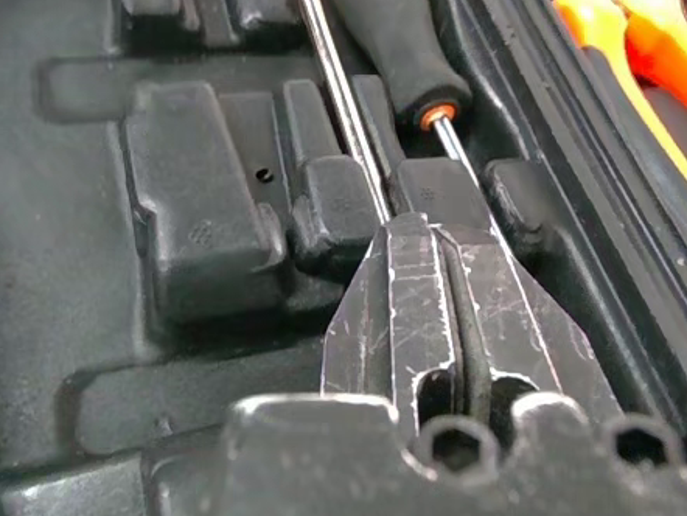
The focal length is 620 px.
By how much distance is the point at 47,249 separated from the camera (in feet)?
0.394

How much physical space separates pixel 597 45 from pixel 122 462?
143mm

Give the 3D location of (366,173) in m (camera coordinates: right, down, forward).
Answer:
(0.005, -0.017, 0.124)

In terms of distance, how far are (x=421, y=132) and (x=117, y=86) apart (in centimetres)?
7.1

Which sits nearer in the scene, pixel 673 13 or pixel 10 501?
pixel 10 501

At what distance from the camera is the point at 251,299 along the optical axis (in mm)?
113

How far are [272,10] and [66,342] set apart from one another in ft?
0.307

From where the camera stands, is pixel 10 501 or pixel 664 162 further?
pixel 664 162

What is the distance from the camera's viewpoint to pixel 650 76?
0.164m

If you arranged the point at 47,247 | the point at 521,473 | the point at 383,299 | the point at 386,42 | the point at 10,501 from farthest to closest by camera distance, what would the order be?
the point at 386,42, the point at 47,247, the point at 10,501, the point at 383,299, the point at 521,473

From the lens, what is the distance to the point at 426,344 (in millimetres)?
65

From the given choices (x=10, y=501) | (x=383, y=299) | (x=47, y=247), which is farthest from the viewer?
(x=47, y=247)

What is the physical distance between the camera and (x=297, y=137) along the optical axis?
0.428ft

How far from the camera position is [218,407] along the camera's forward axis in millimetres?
110

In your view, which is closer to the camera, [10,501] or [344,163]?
[10,501]

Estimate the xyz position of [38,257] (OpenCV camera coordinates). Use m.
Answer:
(-0.057, 0.000, 0.119)

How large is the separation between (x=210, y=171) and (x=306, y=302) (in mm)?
31

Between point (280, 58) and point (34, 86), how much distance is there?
0.056 metres

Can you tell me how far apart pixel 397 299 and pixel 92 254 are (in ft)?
0.244

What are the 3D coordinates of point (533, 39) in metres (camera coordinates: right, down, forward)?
(0.048, -0.055, 0.148)

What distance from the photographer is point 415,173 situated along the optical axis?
114 millimetres

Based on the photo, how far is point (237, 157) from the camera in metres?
0.120

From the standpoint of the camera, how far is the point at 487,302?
7.0cm
